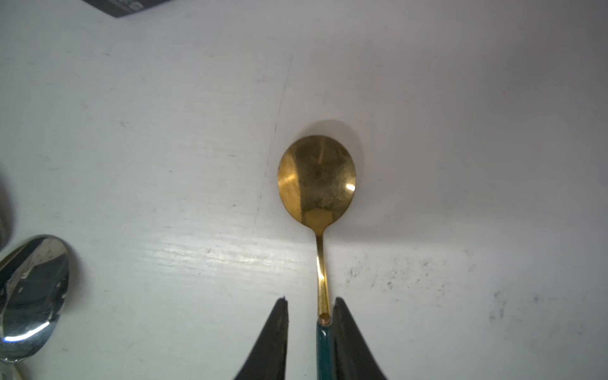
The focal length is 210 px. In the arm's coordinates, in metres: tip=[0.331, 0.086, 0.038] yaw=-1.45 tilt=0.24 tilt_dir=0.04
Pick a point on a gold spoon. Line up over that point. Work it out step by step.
Gold spoon: at (317, 177)
Going straight down, the gripper lands at: (303, 266)
Offset right in the image ~ 0.006 m
Offset up in the image ~ 0.053 m
Image right, in the arm's axes = (cos(yaw), sin(yaw)) = (cos(-1.45), sin(-1.45)) = (0.121, -0.993)
Image up, in the arm's axes = (-sin(yaw), cos(yaw)) = (0.993, 0.121)
Move = offset right * image right + offset up * image up = 0.006 * (0.121, -0.993) + 0.053 * (0.993, 0.121) = (0.053, 0.000) m
Target = tip + move = (0.331, 0.086) + (0.053, 0.000) = (0.384, 0.086) m
Length of the move = sqrt(0.053**2 + 0.000**2) = 0.053 m
Lined up before the move (within 0.02 m)? 0.053 >= 0.02, so no
